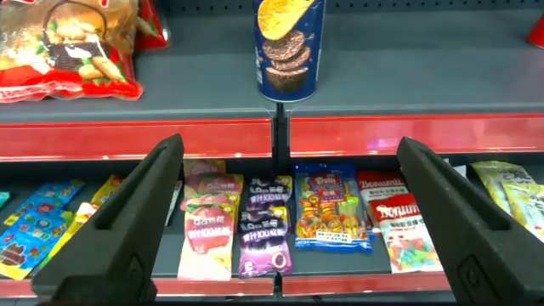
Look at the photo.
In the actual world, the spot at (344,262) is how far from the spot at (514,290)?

546mm

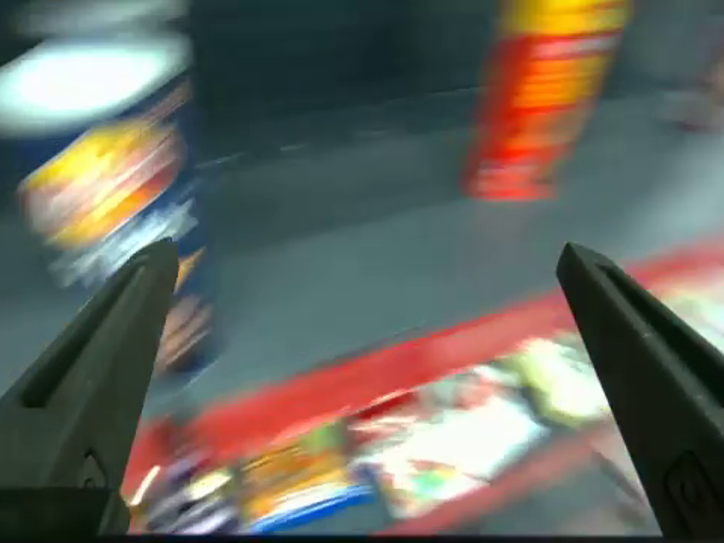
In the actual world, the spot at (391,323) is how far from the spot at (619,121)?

529mm

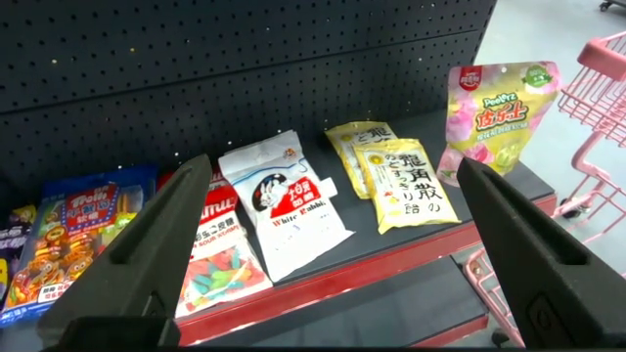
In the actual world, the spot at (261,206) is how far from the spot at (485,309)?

666mm

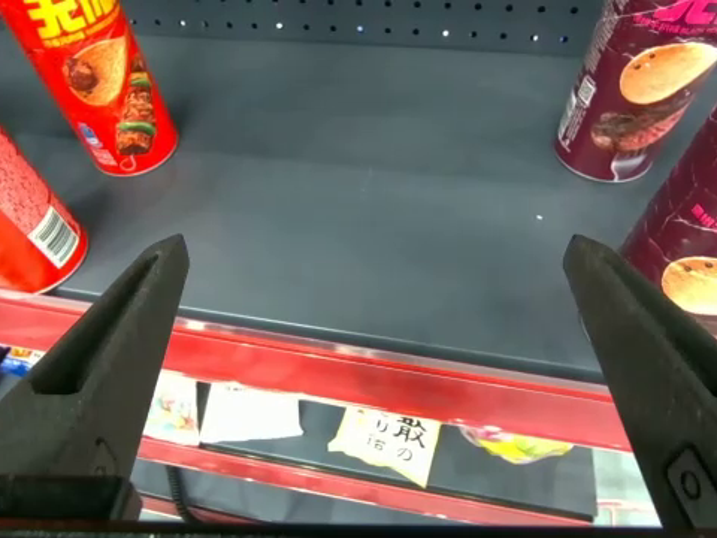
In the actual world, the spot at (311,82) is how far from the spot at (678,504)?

396mm

